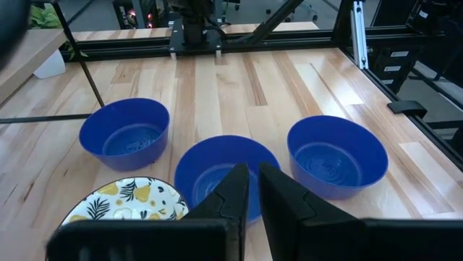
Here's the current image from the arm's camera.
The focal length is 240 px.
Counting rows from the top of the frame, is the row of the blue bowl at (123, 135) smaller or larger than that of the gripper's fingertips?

Smaller.

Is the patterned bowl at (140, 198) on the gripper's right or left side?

Left.

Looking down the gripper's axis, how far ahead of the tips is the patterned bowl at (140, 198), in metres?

0.125 m.

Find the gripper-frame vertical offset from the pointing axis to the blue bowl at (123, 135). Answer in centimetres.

7.9 cm down.

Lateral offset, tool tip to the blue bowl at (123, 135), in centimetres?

19.2 cm left.

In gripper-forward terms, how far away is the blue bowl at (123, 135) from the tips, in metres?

0.263 m.

